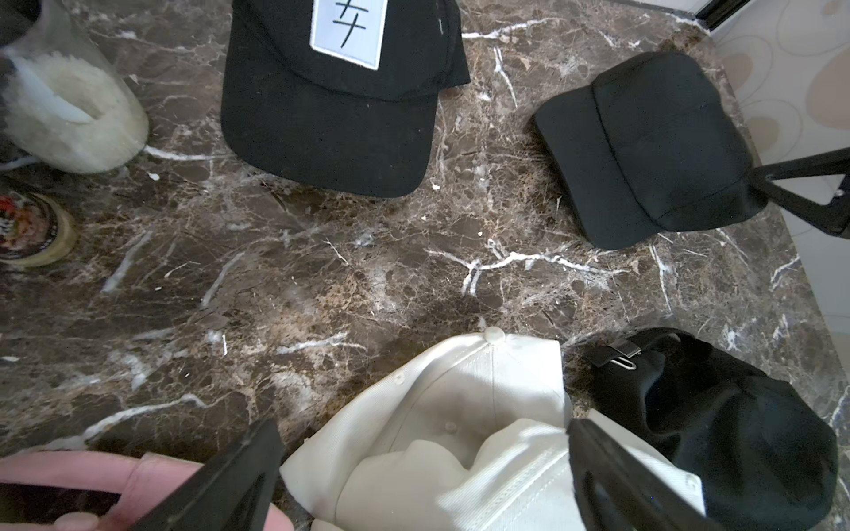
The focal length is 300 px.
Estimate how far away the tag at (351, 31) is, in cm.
20.7
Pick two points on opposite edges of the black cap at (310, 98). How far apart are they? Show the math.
Physical size ≈ 17.3 cm
Endpoints: (222, 98), (437, 98)
Size in the image = 437 - 222 = 215 px
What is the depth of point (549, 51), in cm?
35.2
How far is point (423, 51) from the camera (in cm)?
23.7
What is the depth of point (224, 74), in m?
0.232
